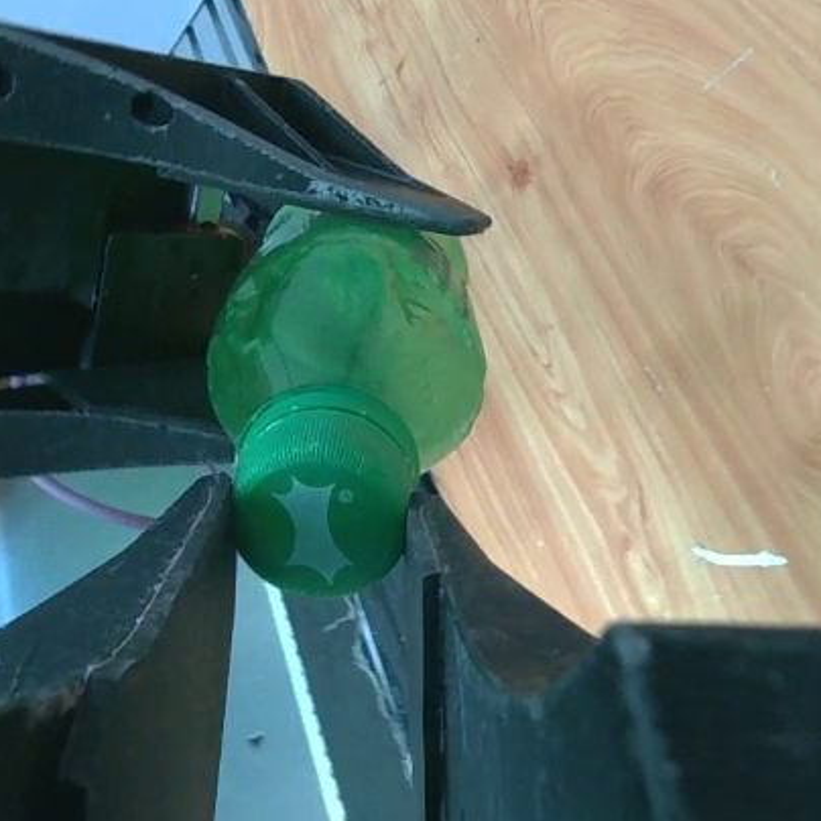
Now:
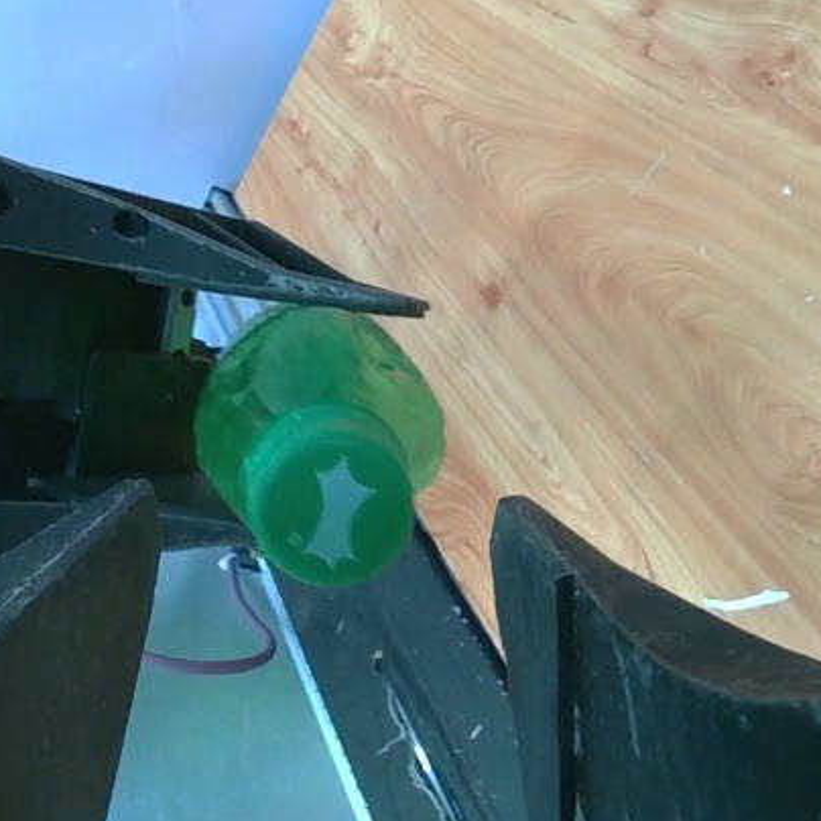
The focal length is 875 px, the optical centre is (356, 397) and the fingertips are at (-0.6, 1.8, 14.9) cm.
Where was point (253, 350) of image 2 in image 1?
[277, 280]
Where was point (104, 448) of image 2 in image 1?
[122, 338]
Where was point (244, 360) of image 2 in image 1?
[265, 293]
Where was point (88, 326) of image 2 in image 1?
[104, 203]
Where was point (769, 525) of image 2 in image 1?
[782, 487]
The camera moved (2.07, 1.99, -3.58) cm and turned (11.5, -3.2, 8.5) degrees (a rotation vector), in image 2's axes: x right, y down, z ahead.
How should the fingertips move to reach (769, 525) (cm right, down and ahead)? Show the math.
Match in image 1: (782, 487)
Lens distortion: small
Corrected for the turn = (782, 487) rotated by (-11.5, 3.2, -8.5) degrees = (883, 602)
Parallax in x = 883 − 769 = 114 px
Pixels from centre = 883 − 356 = 527 px
Depth = (focal length × move right − pixels from centre × move ahead) ÷ parallax = (875 × 2.07 − 527 × (-3.58)) ÷ 114 = (1811.25 − (-1886.66)) ÷ 114 = 3697.91 ÷ 114 = 32.4 cm
Right of the camera = (x − centre x) × depth ÷ focal length = (769 − 356) × 32.4 ÷ 875 = 15.3 cm
Down from the camera = (y − centre y) × depth ÷ focal length = (525 − 397) × 32.4 ÷ 875 = 4.7 cm
From the fingertips = (right, down, depth) − fingertips = (15.3, 4.7, 32.4) − (-0.6, 1.8, 14.9) = (15.9, 2.9, 17.5) cm
Between the fingers? no
